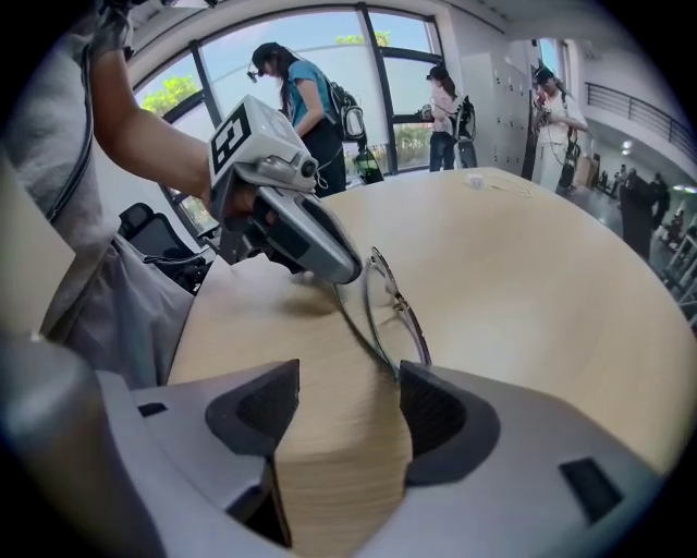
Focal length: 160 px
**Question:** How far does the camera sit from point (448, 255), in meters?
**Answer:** 0.195m

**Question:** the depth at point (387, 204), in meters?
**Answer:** 0.333m

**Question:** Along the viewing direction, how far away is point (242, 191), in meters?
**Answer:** 0.116m

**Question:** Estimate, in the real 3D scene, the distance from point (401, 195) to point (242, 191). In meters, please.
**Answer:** 0.342m

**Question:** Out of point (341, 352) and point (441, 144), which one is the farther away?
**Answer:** Point (441, 144)

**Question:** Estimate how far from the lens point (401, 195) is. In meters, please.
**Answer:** 0.350m

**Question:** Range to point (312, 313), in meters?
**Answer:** 0.178m

